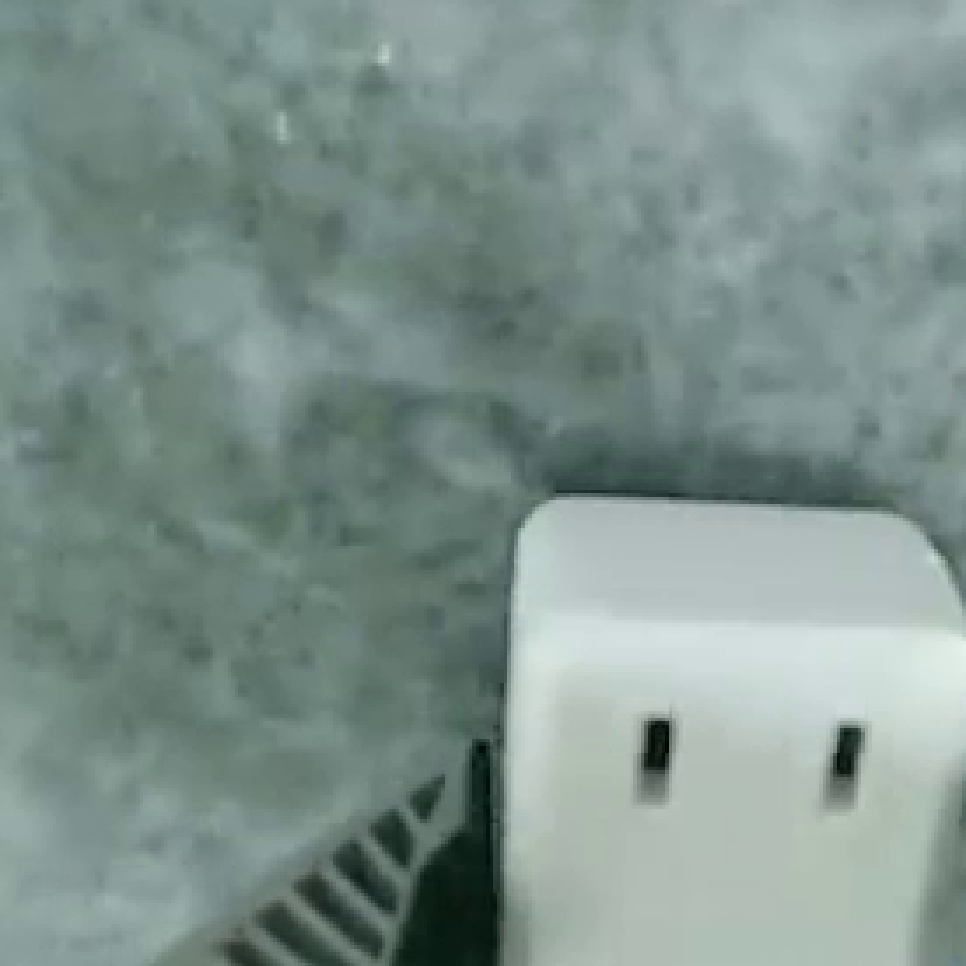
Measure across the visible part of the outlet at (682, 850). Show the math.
Real size ≈ 2.9 cm
Opposite edges: (501, 843), (935, 861)
Size in the image = √((935 − 501)² + (861 − 843)²) = 434 px
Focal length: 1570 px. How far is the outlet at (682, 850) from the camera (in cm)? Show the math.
Distance = focal length × real size ÷ size in the image = 1570 × 2.9 ÷ 434 = 10.5 cm
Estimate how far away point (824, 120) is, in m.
0.101
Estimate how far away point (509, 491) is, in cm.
11.3
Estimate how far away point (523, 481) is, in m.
0.112
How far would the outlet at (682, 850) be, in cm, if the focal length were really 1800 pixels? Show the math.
Distance = focal length × real size ÷ size in the image = 1800 × 2.9 ÷ 434 = 12.0 cm
